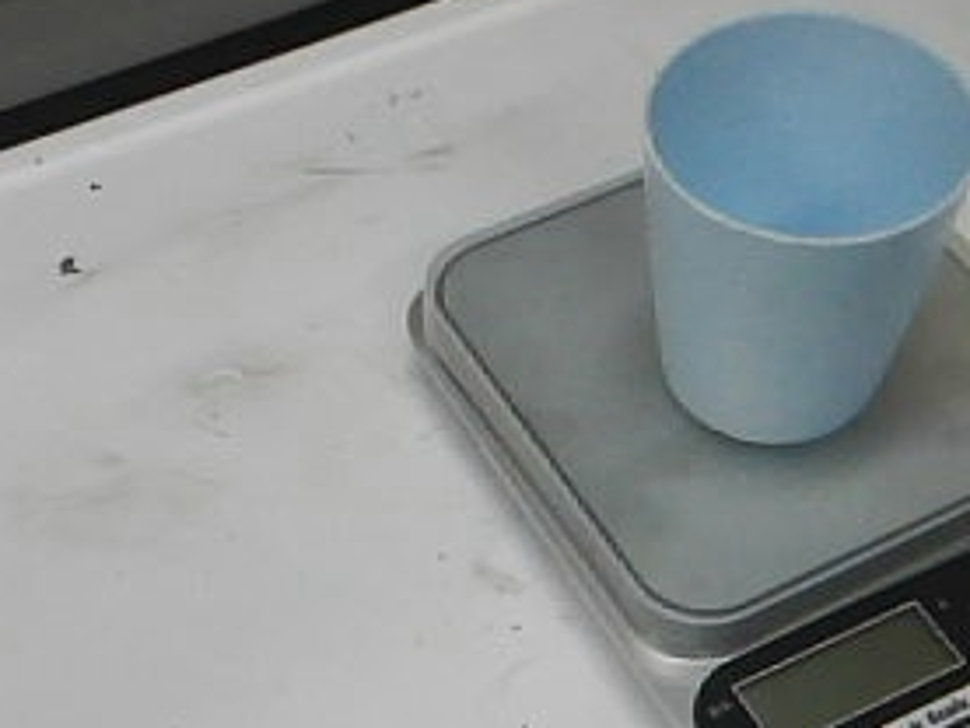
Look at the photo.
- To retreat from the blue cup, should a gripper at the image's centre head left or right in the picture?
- Left
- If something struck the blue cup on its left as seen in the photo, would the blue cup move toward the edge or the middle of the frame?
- The edge
